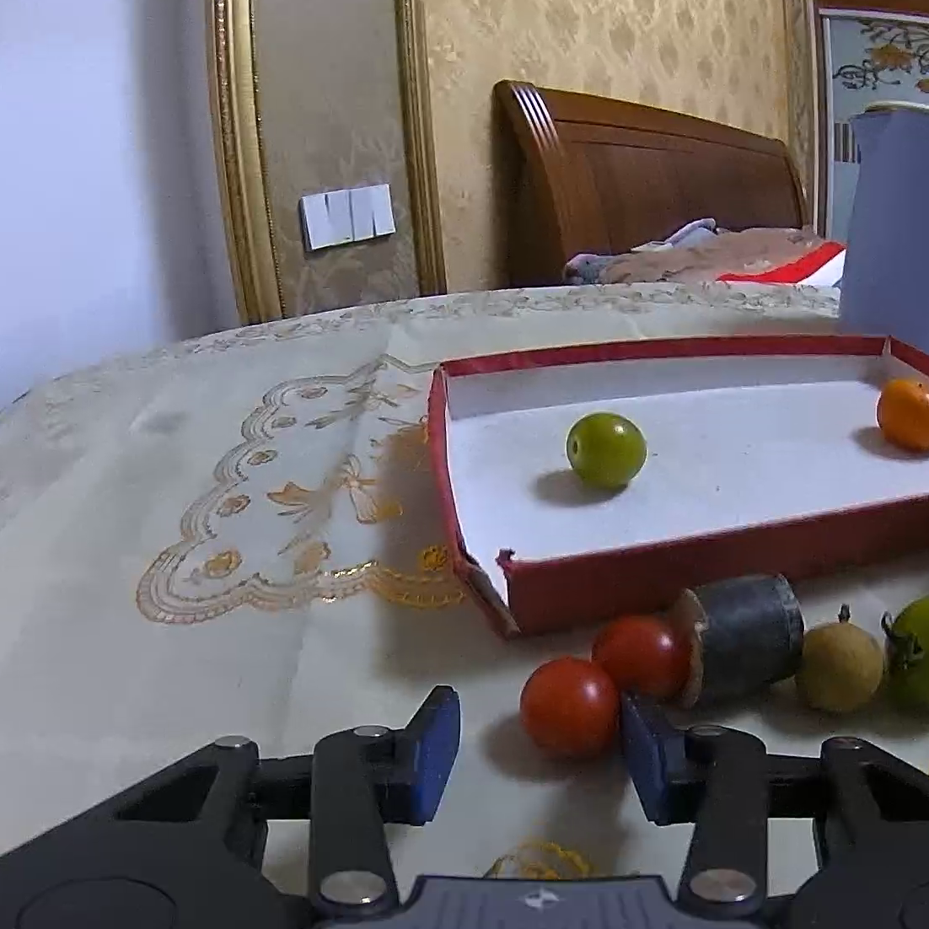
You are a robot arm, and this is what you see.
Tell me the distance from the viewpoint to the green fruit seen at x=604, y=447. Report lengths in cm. 26.2
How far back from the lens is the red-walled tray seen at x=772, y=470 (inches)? 11.4
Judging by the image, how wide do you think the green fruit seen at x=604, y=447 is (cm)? 3.4
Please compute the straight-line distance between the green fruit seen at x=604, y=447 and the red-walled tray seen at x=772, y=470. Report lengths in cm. 9.0
